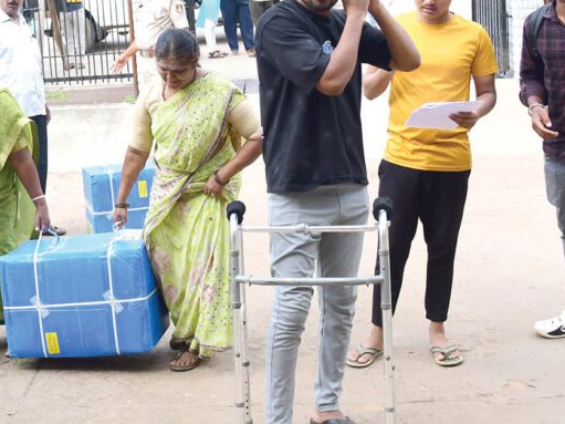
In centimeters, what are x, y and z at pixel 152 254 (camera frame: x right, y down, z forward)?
(-62, 20, 533)

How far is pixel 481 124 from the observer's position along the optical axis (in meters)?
10.6

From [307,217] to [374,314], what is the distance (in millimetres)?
1273

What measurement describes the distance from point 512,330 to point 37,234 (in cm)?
254

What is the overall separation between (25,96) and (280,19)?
397 centimetres

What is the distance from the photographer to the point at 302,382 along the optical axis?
5.11m

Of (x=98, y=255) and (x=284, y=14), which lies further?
(x=98, y=255)

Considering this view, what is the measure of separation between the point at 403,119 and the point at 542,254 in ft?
7.10

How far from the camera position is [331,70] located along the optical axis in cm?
385

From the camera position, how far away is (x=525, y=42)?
534 centimetres

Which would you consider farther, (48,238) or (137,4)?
(137,4)

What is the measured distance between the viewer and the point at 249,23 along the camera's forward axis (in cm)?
1711

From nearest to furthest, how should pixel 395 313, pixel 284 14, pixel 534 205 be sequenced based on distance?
pixel 284 14 → pixel 395 313 → pixel 534 205

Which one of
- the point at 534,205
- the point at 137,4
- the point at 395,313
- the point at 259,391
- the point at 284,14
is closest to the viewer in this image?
the point at 284,14

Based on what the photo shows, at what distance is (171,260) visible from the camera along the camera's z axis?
532 cm

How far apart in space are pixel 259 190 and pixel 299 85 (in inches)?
199

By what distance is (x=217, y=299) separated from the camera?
5.23 metres

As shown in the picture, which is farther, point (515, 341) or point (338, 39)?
point (515, 341)

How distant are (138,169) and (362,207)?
1.50 meters

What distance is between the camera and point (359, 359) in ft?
17.1

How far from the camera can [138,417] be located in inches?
187

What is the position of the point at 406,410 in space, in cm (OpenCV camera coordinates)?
(52, 82, 472)

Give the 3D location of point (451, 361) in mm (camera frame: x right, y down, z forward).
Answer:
(777, 686, 5210)
